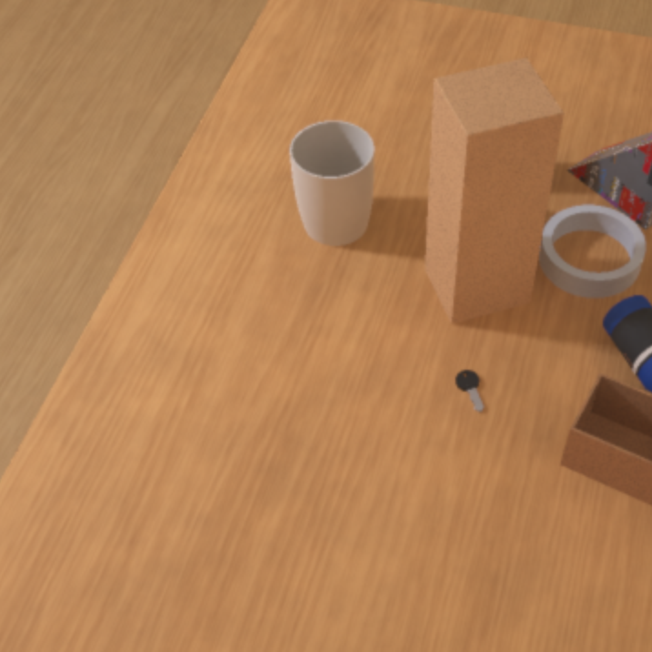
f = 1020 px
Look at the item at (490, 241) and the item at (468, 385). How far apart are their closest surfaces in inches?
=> 2
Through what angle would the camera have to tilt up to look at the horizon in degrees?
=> 51
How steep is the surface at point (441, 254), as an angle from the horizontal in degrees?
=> 90
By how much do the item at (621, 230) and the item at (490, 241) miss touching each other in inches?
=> 1
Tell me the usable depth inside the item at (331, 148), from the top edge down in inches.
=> 3
